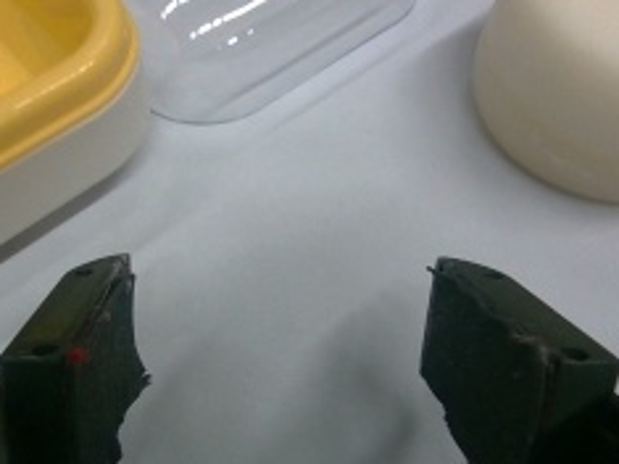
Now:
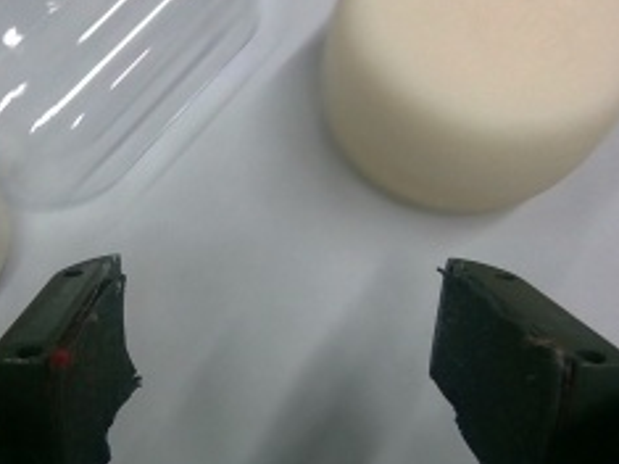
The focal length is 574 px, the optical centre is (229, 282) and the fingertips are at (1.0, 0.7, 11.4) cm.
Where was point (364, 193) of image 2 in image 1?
[500, 171]
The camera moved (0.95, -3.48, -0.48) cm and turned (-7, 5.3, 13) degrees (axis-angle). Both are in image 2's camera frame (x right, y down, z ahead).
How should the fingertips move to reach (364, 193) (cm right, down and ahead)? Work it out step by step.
Match in image 1: (500, 171)
Lens distortion: small
With the camera's turn undone = (500, 171) rotated by (7, -5.3, -13) degrees = (407, 49)
Disparity in y = 49 - 193 = -144 px
Pixels from centre = 49 - 282 = -233 px
Depth = (focal length · move down - pixels from centre · move ahead) / disparity = (574 · (-3.48) - (-233) · (-0.48)) / (-144) = (-1997.52 - 111.84) / (-144) = -2109.36 / (-144) = 14.6 cm
Right of the camera = (x - centre x) · depth / focal length = (364 - 229) · 14.6 / 574 = 3.4 cm
Down from the camera = (y - centre y) · depth / focal length = (193 - 282) · 14.6 / 574 = -2.3 cm
From the fingertips = (right, down, depth) - fingertips = (3.4, -2.3, 14.6) - (1.0, 0.7, 11.4) = (2.4, -3.0, 3.2) cm
If I closed now, would that point be between the fingertips? no
